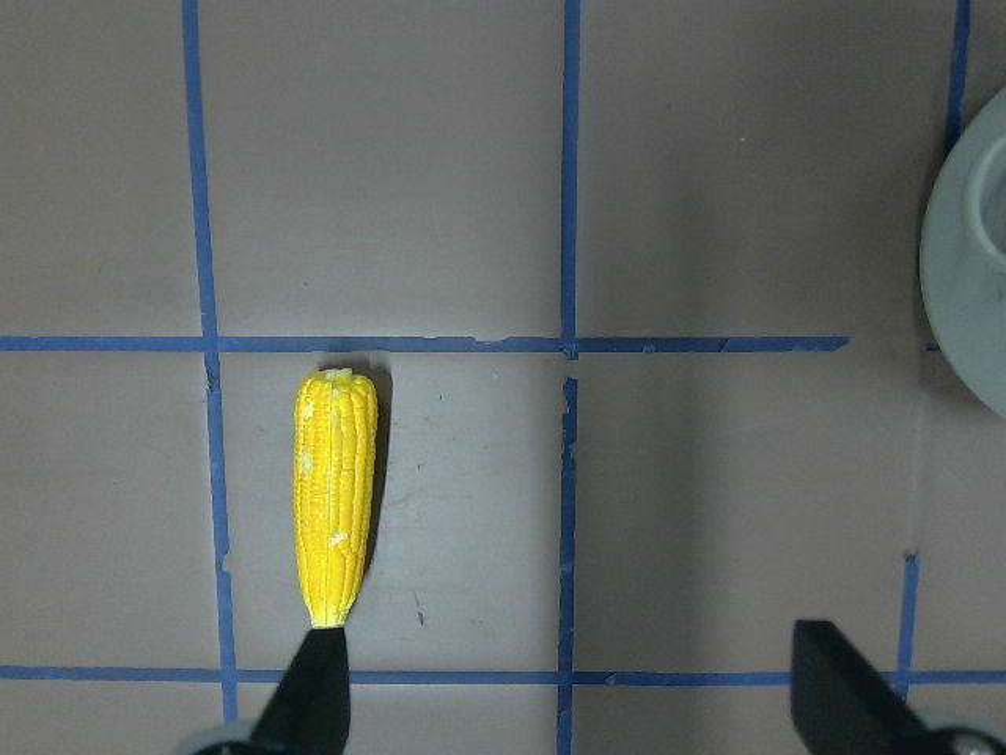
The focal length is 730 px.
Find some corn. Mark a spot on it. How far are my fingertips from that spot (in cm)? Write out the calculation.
Where the fingertips would meet: pixel (563, 642), depth: about 16.0 cm
Corn: pixel (337, 400), depth: about 44.4 cm
Ahead = object depth - fingertip depth = 44.4 - 16.0 = 28.4 cm
Right of the fingertips: about -11.6 cm
Down from the fingertips: about -4.5 cm
Distance = sqrt(ahead^2 + right^2 + down^2) = sqrt(28.4^2 + (-11.6)^2 + (-4.5)^2) = 31.0 cm
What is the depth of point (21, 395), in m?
0.489
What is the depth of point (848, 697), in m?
0.120
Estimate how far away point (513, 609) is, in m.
0.510
